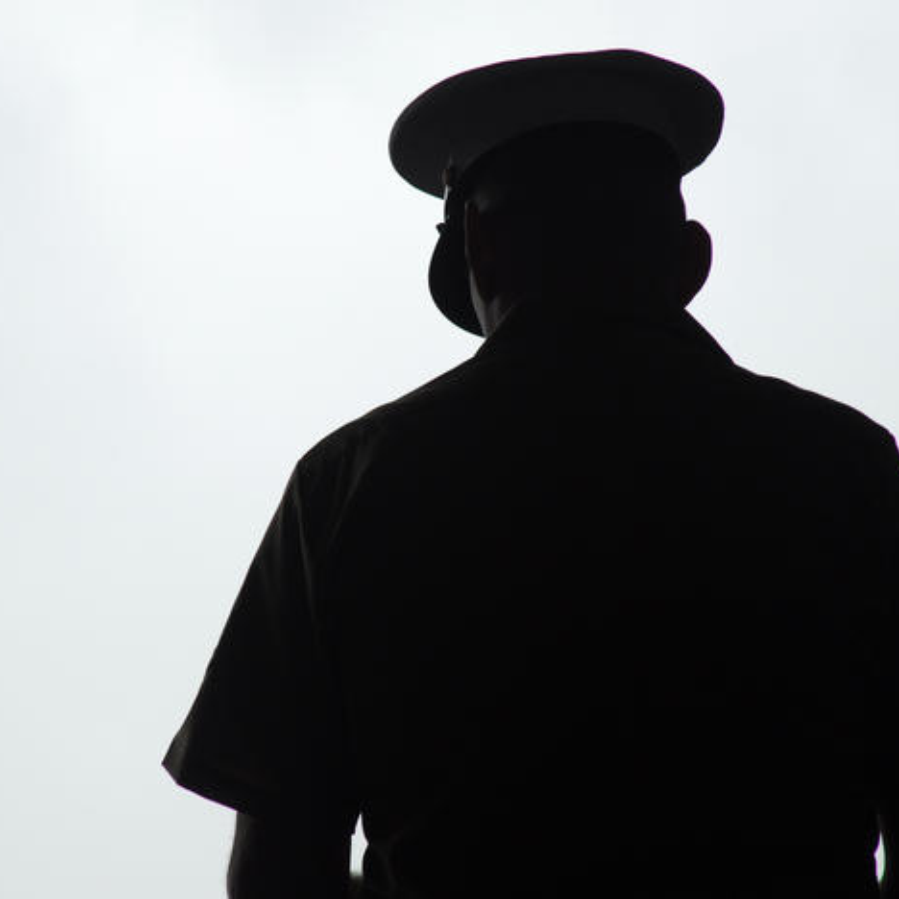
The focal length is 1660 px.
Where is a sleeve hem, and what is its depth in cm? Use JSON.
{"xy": [248, 796], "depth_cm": 129.7}
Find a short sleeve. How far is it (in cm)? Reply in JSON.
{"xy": [271, 696], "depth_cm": 132.2}
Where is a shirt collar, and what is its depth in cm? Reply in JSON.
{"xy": [592, 329], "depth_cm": 139.5}
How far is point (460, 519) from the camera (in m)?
1.302
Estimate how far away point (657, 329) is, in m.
1.409
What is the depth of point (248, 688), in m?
1.334
